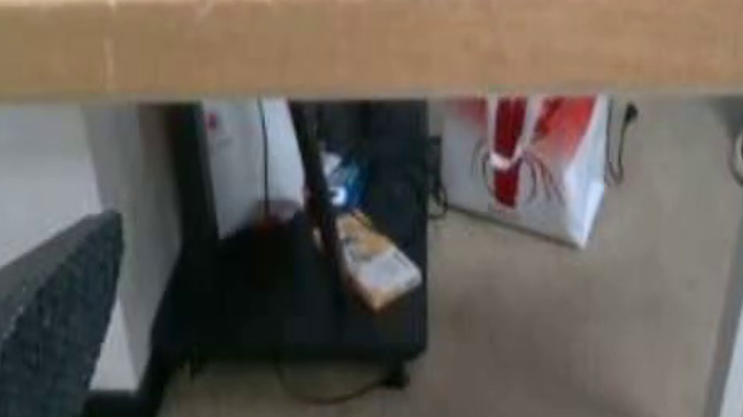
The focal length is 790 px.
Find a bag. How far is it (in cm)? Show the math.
Position in the image: (519, 154)
Edges: (443, 164), (603, 171)
Size in pixels = √((603 − 443)² + (171 − 164)²) = 160 px
Real size ≈ 28.9 cm
Distance from the camera = focal length × real size ÷ size in pixels = 790 × 28.9 ÷ 160 = 142.7 cm
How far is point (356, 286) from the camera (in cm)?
119.6
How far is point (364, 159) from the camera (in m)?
1.460
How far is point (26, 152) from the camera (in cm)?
97.5
